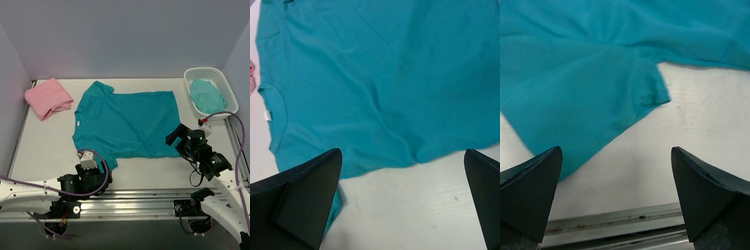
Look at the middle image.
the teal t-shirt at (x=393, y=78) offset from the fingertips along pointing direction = 17.8 cm
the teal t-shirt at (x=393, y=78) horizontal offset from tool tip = 1.1 cm to the left
